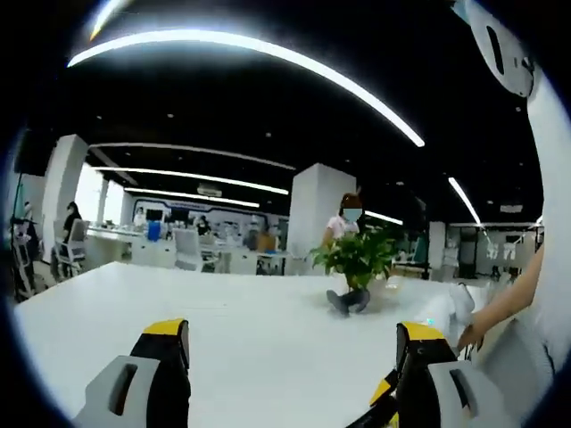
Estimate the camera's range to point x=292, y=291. 894 millimeters
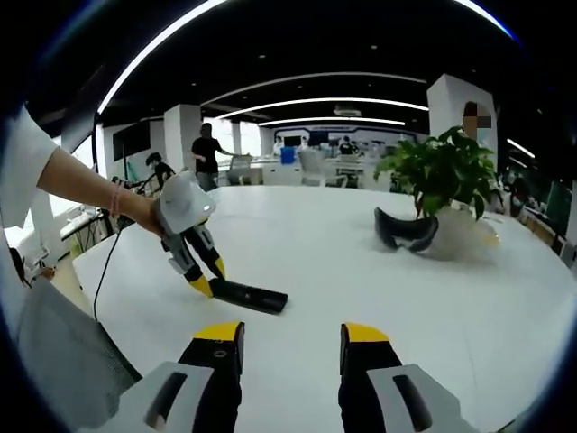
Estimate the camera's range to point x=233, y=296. 291 millimeters
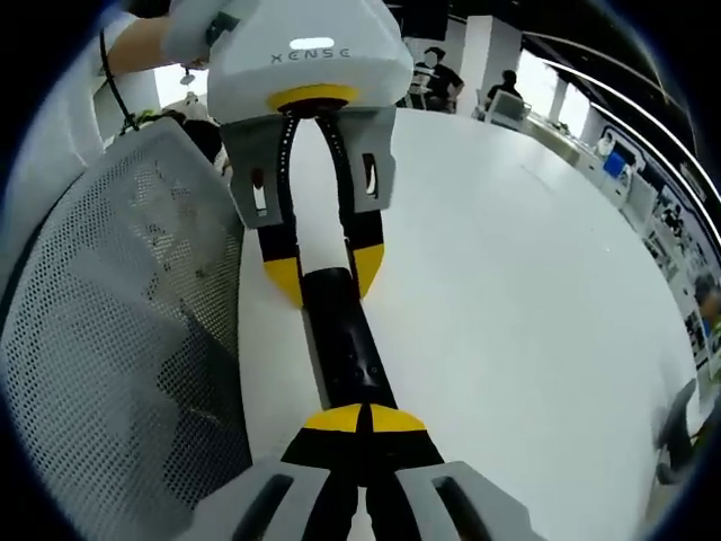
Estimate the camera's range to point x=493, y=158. 414 millimeters
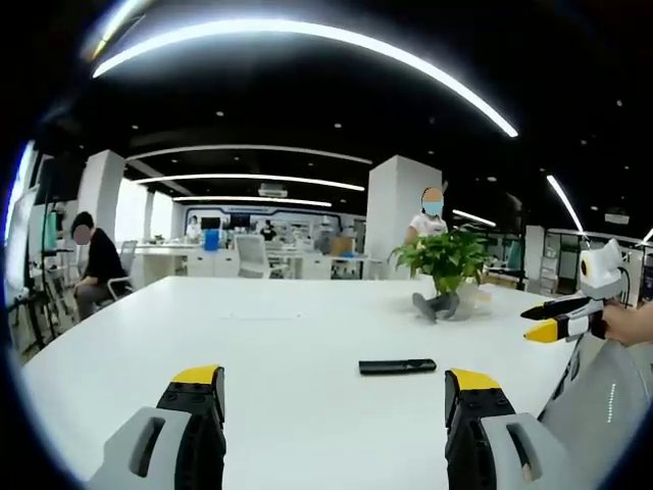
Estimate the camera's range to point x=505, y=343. 424 millimeters
